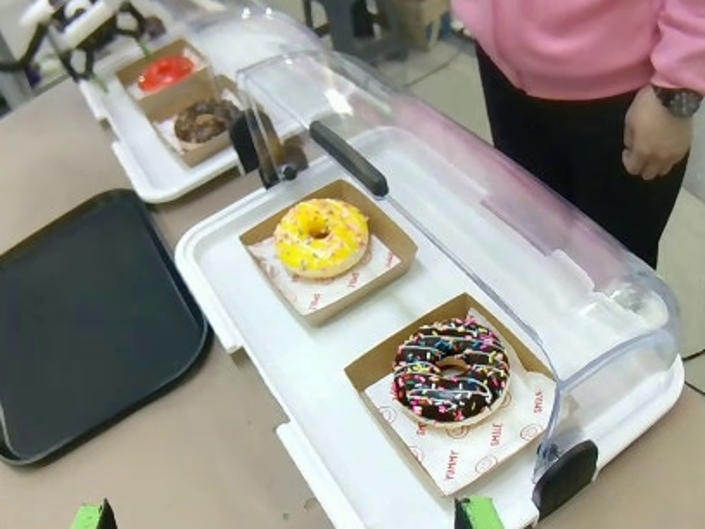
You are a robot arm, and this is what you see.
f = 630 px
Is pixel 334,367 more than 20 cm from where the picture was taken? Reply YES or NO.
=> YES.
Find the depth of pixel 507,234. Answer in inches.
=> 16.0 in.
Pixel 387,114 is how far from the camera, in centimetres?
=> 49.1 cm.
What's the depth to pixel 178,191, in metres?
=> 0.732 m.
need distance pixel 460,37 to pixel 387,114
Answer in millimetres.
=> 2232 mm.
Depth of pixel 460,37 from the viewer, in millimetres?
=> 2512 mm.
